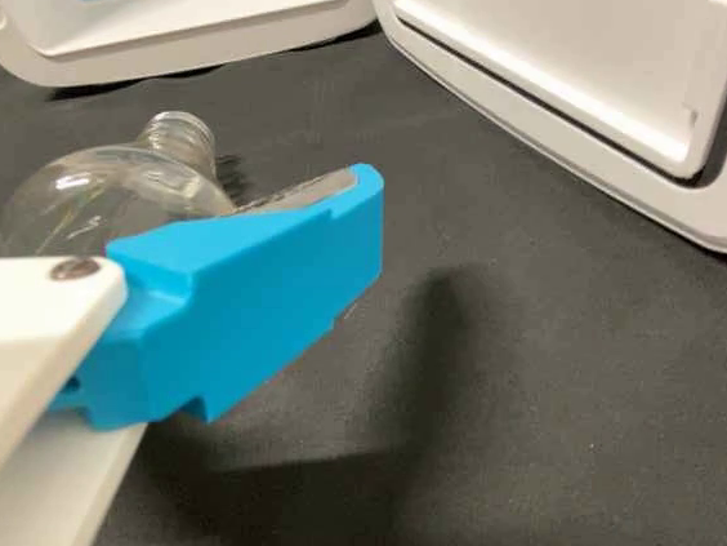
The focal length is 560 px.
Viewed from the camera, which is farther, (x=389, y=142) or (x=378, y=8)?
(x=378, y=8)

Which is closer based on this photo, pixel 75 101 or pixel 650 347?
pixel 650 347

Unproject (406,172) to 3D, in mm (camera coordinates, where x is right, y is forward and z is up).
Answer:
(21, 275, 49)

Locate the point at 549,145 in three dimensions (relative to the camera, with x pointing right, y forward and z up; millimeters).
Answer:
(82, 252, 56)

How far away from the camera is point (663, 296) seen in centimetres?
19.8

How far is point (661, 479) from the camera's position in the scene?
157 millimetres

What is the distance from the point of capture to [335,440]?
0.184 metres

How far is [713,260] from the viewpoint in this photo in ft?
0.669

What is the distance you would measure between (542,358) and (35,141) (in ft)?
1.141

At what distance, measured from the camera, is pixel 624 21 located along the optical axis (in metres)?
0.194

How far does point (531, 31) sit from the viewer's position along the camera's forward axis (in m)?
0.239

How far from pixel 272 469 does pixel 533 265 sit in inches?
4.82

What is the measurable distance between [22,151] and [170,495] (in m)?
0.283

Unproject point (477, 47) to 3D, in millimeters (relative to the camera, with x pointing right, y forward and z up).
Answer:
(54, 272, 107)

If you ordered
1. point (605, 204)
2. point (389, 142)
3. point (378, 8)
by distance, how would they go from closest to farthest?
1. point (605, 204)
2. point (389, 142)
3. point (378, 8)

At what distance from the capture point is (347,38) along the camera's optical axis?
385 millimetres

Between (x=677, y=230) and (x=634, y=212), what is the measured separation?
21 mm

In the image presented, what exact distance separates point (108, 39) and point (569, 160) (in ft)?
1.031

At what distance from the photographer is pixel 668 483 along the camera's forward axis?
15.6 cm

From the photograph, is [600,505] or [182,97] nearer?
[600,505]

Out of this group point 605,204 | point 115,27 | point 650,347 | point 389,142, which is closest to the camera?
point 650,347

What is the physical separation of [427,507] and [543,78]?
0.179 m

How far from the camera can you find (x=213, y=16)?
0.380 meters
